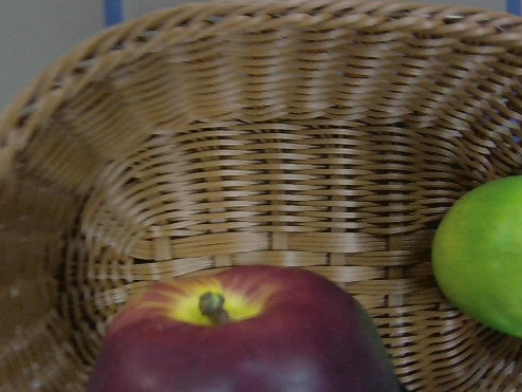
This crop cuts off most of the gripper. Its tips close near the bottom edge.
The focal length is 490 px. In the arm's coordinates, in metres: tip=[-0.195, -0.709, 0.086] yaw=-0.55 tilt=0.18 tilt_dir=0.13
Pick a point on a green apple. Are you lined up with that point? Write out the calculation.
Green apple: at (486, 247)
Going straight down, the gripper lands at: (208, 329)
Offset right in the image ≈ 0.112 m
Offset up in the image ≈ 0.039 m
Image right, in the arm's axes = (cos(yaw), sin(yaw)) = (cos(-0.55), sin(-0.55)) = (0.853, -0.523)
Image up, in the arm's axes = (-sin(yaw), cos(yaw)) = (0.523, 0.853)
Move = offset right × image right + offset up × image up = 0.112 × (0.853, -0.523) + 0.039 × (0.523, 0.853) = (0.116, -0.025) m
Target = tip + move = (-0.195, -0.709) + (0.116, -0.025) = (-0.079, -0.734) m
Distance to move = √(0.116² + (-0.025)²) = 0.119 m
Lined up (within 0.02 m)? 0.119 ≥ 0.02, so no
